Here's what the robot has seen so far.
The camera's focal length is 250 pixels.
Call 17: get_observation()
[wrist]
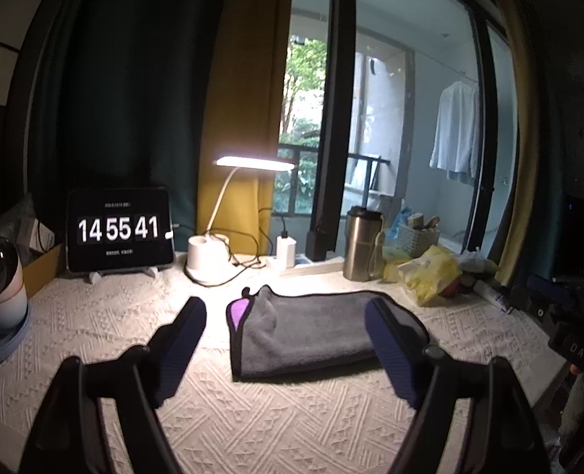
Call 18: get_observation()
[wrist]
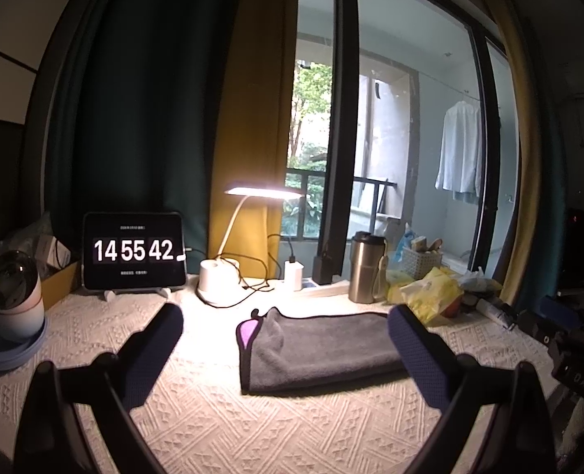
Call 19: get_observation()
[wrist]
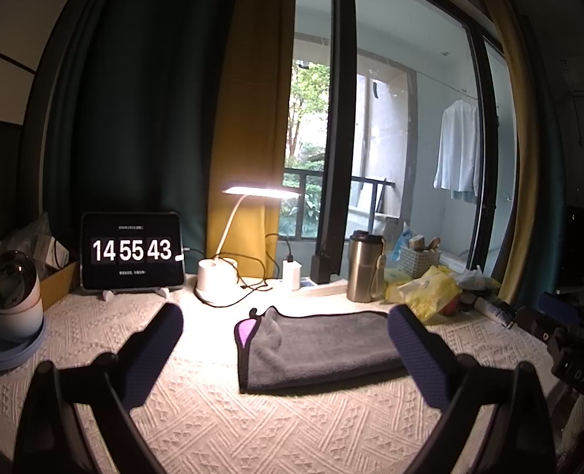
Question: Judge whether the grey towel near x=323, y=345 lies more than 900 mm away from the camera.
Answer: No.

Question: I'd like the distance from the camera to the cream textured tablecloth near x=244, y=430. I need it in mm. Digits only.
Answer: 214

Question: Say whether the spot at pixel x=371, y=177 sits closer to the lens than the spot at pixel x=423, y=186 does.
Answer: No.

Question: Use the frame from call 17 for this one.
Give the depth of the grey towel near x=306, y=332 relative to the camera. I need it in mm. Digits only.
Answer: 360

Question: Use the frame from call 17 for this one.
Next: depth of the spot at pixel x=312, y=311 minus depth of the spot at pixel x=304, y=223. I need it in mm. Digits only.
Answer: -2237

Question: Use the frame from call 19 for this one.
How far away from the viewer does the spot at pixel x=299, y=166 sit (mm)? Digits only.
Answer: 2350

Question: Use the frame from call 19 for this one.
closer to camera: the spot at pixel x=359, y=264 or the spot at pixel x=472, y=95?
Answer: spot at pixel x=359, y=264

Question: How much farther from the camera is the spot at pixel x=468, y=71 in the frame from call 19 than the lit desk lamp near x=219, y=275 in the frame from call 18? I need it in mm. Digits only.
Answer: 1167

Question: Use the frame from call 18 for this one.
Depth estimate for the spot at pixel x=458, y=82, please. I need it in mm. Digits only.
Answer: 1871

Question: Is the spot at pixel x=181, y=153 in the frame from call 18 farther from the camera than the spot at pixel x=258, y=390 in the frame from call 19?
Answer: Yes.

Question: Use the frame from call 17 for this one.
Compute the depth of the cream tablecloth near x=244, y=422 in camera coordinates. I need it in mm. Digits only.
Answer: 204

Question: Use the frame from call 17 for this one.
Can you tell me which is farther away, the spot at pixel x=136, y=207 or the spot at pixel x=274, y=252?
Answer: spot at pixel x=274, y=252

